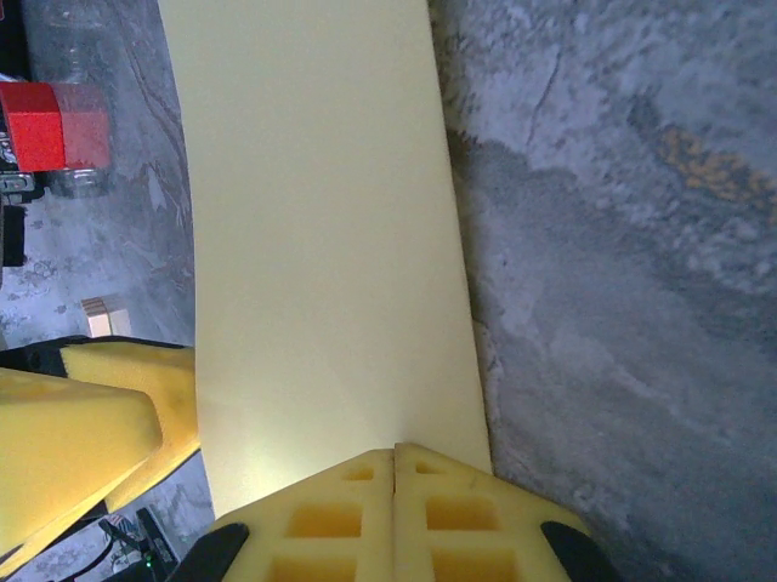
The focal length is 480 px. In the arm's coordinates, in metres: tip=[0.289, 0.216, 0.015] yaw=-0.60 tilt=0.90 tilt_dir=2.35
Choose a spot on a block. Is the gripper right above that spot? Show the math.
Block: pixel (30, 108)
Going straight down, the gripper lands at: (409, 463)
Gap right in the picture ≈ -0.361 m
Gap up in the picture ≈ 0.094 m
Picture right, in the arm's axes = (cos(yaw), sin(yaw)) = (cos(-0.60), sin(-0.60)) = (0.825, -0.565)
Picture up, in the arm's axes = (-sin(yaw), cos(yaw)) = (0.565, 0.825)
Move = gap right * picture right + gap up * picture up = -0.361 * (0.825, -0.565) + 0.094 * (0.565, 0.825) = (-0.245, 0.282) m
Target = tip + move = (0.289, 0.216) + (-0.245, 0.282) = (0.044, 0.498) m
Distance to move = sqrt((-0.245)^2 + 0.282^2) = 0.374 m
Lined up (within 0.02 m)? 0.374 >= 0.02, so no
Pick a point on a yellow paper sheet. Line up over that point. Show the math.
Yellow paper sheet: pixel (335, 346)
Going straight down, the gripper lands at: (409, 463)
Gap right in the picture ≈ -0.017 m
Gap up in the picture ≈ 0.022 m
Picture right, in the arm's axes = (cos(yaw), sin(yaw)) = (cos(-0.60), sin(-0.60)) = (0.825, -0.565)
Picture up, in the arm's axes = (-sin(yaw), cos(yaw)) = (0.565, 0.825)
Move = gap right * picture right + gap up * picture up = -0.017 * (0.825, -0.565) + 0.022 * (0.565, 0.825) = (-0.002, 0.028) m
Target = tip + move = (0.289, 0.216) + (-0.002, 0.028) = (0.287, 0.244) m
Distance to move = sqrt((-0.002)^2 + 0.028^2) = 0.028 m
Lined up to begin with (within 0.02 m)? 0.028 >= 0.02, so no
